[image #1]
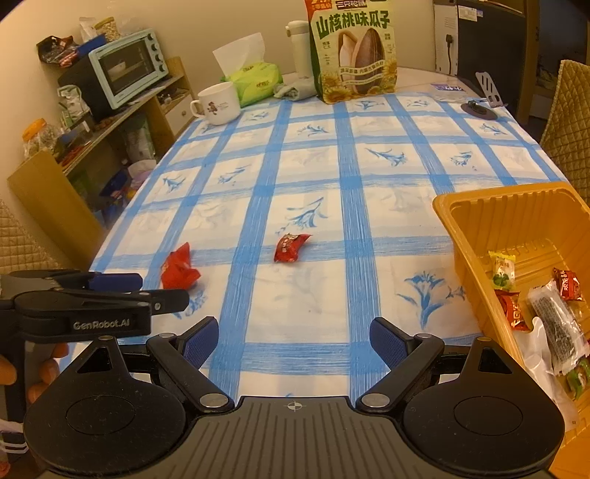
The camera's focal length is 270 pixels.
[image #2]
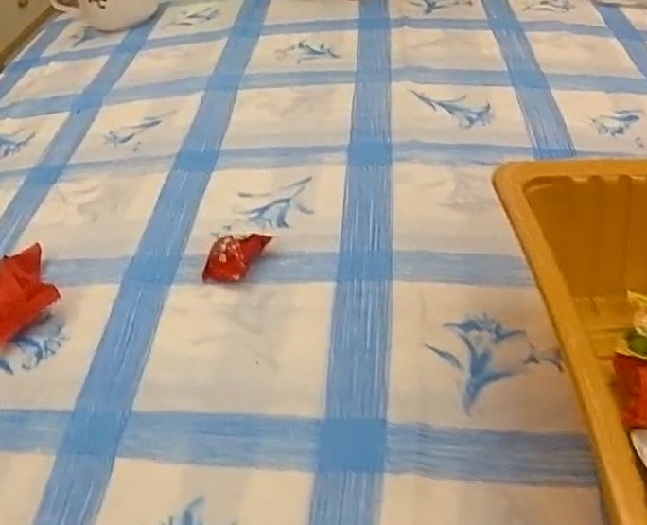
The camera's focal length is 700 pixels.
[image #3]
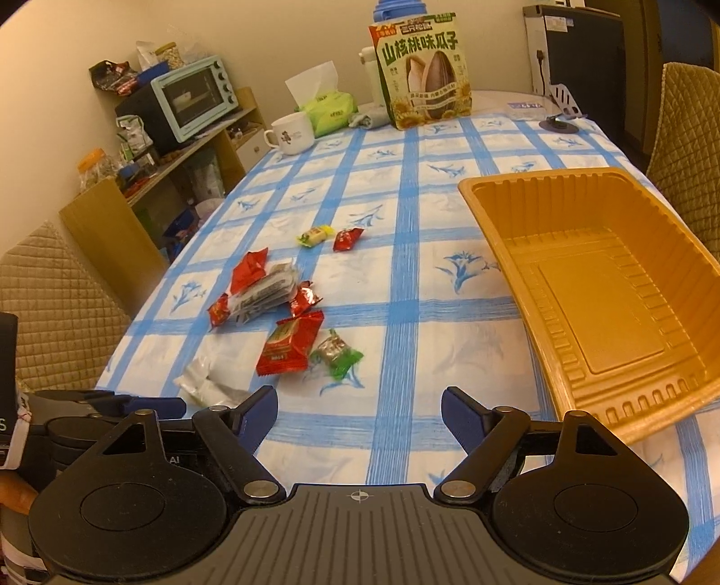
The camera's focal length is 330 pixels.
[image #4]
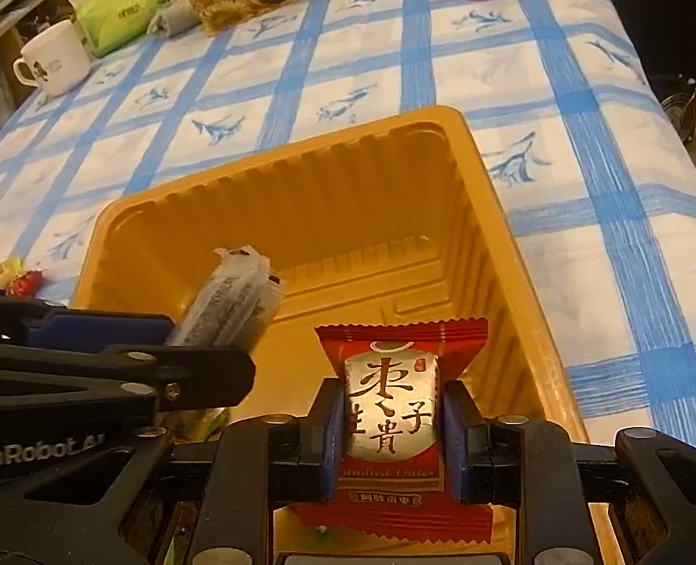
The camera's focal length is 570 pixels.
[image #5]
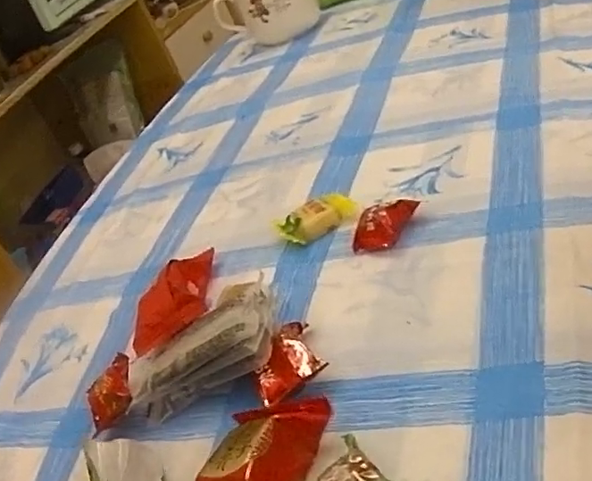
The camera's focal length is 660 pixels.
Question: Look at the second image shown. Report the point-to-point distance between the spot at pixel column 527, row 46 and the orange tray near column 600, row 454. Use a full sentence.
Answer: Between the spot at pixel column 527, row 46 and the orange tray near column 600, row 454, the distance is 44 centimetres.

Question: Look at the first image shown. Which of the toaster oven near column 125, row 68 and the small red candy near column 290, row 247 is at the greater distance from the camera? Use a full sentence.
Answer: As for the toaster oven near column 125, row 68 and the small red candy near column 290, row 247, the farther away is the toaster oven.

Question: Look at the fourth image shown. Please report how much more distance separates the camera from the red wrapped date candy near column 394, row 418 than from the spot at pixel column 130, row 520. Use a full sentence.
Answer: The difference in camera distance, the red wrapped date candy near column 394, row 418 minus the spot at pixel column 130, row 520, is 6 centimetres.

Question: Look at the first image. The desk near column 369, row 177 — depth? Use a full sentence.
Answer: Measured from the camera, the desk near column 369, row 177 is 34 centimetres away.

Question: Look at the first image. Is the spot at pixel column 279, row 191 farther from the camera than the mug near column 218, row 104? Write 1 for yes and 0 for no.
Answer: 0

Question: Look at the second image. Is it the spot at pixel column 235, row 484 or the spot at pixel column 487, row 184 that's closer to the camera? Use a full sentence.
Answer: From the camera's viewpoint, the closer of the spot at pixel column 235, row 484 and the spot at pixel column 487, row 184 is the spot at pixel column 235, row 484.

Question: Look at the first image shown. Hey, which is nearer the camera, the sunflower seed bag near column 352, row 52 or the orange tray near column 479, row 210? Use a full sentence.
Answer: The nearer to the camera, of the sunflower seed bag near column 352, row 52 and the orange tray near column 479, row 210, is the orange tray.

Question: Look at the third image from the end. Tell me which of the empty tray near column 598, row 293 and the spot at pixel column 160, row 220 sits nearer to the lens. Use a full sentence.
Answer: Comparing how far the empty tray near column 598, row 293 and the spot at pixel column 160, row 220 are from the camera, the nearer is the empty tray near column 598, row 293.

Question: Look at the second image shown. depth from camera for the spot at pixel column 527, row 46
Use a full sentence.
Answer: The spot at pixel column 527, row 46 appears at a camera distance of 57 centimetres.

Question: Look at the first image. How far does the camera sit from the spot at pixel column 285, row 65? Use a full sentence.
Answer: Relative to the camera, the spot at pixel column 285, row 65 sits at a depth of 106 centimetres.

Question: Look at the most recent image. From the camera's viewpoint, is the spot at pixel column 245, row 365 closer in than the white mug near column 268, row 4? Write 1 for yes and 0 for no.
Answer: 1

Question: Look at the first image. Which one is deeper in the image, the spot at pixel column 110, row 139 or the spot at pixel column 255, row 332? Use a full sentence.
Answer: Between the spot at pixel column 255, row 332 and the spot at pixel column 110, row 139, the one lying at greater depth is the spot at pixel column 110, row 139.

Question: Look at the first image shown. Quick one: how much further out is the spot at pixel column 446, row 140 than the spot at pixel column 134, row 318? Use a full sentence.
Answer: The additional distance from the camera to the spot at pixel column 446, row 140, beyond the spot at pixel column 134, row 318, is 22 centimetres.

